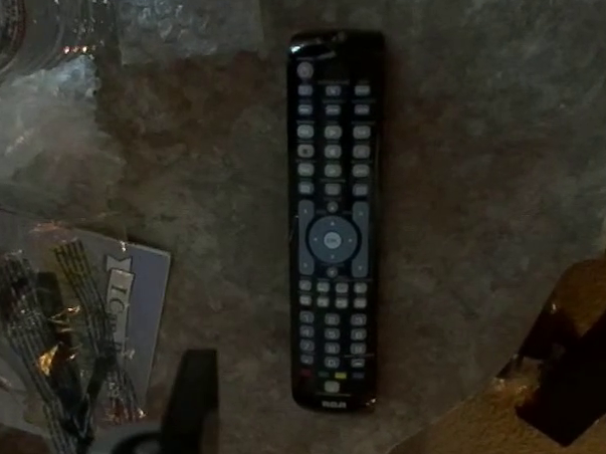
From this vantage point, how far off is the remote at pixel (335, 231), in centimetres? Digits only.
38.0
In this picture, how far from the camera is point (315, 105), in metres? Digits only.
0.367
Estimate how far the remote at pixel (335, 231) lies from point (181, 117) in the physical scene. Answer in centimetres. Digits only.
10.9
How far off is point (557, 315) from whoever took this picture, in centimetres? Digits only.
96.3
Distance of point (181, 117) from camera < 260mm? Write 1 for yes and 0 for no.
0
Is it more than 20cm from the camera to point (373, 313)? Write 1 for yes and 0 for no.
1
